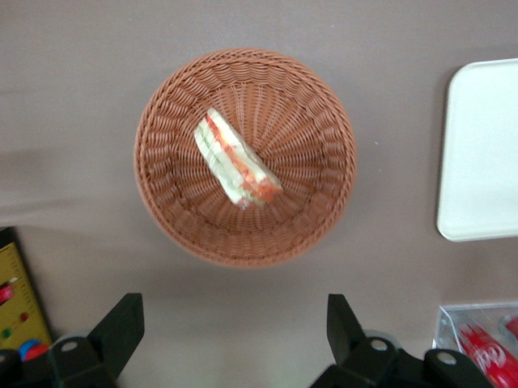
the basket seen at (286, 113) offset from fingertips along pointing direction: 29.6 cm
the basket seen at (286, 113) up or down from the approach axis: Up
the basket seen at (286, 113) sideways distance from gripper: Right 5.0 cm
